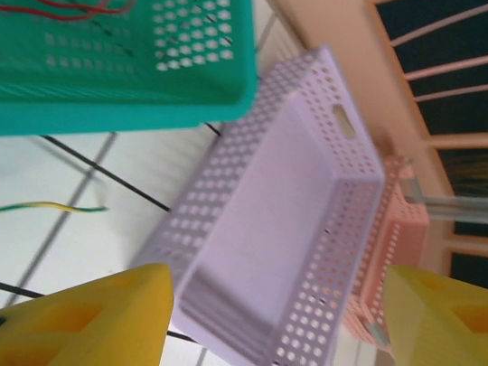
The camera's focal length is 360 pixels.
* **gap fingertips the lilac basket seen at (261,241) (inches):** 14
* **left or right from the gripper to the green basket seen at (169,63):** left
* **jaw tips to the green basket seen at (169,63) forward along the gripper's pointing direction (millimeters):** 245
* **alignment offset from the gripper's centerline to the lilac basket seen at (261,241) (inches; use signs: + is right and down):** [-1, 9]
